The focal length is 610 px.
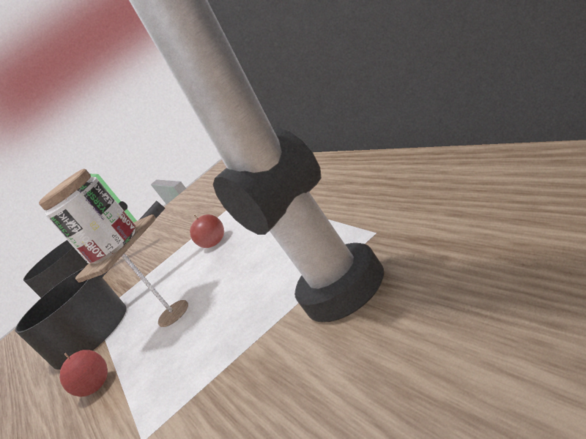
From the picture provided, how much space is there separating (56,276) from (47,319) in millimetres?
378

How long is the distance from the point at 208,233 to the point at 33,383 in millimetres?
413

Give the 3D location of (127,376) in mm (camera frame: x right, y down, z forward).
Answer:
(-239, 227, 882)

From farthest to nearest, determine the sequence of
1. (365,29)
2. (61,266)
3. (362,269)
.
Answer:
(61,266) → (365,29) → (362,269)

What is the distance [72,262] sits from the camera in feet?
4.547

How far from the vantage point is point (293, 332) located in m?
0.713

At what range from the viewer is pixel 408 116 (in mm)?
1171

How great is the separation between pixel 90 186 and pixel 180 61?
0.372 m

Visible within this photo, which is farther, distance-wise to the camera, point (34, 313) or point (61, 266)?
point (61, 266)

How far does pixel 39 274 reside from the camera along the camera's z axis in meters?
1.366

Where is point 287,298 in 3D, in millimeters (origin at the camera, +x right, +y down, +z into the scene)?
(-7, 103, 789)

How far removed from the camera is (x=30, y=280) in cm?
138.2

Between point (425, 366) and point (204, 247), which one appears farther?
point (204, 247)

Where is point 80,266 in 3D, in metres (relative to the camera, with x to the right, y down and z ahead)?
(-0.485, 0.108, 1.398)

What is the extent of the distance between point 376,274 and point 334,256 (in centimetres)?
5.3

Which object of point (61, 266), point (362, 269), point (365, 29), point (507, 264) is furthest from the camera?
point (61, 266)

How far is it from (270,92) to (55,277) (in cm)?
68.4

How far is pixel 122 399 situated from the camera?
2.727 ft

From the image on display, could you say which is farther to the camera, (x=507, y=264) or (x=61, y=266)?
(x=61, y=266)

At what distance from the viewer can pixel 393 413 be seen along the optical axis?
20.11 inches

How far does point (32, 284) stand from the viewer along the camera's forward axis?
1388mm

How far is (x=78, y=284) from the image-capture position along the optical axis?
1177 mm

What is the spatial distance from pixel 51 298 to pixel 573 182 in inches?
37.15
